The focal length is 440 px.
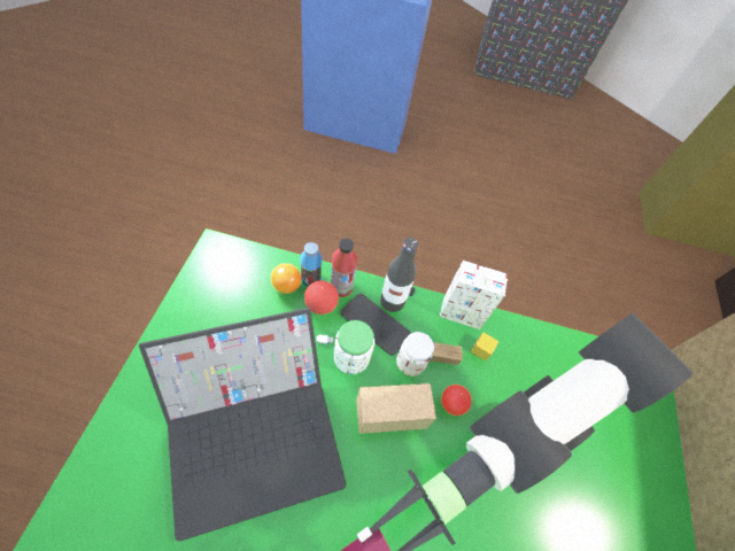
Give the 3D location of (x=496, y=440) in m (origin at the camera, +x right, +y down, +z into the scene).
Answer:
(0.191, 0.244, 0.648)

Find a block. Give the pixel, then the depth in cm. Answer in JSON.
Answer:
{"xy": [485, 347], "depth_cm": 96.7}

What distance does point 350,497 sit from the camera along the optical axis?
81.4cm

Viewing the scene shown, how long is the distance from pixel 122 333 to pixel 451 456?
135.1 cm

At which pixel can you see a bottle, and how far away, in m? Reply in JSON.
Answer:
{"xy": [310, 264], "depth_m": 0.969}

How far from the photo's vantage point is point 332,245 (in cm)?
197.9

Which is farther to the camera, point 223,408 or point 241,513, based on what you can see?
point 223,408

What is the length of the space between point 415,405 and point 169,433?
46.8 cm

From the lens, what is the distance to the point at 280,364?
85.8 centimetres

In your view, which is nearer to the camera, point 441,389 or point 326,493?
point 326,493

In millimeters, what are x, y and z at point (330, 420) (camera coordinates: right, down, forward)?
(-74, 290, 875)

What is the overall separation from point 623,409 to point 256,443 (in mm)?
785

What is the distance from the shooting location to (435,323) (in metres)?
1.031

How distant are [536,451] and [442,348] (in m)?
0.361

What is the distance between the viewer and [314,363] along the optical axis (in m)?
0.881

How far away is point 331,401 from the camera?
906 mm

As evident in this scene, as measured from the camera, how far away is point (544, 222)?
219.4 centimetres

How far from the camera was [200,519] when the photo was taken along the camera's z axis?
2.495ft

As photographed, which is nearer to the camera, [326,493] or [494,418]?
[494,418]
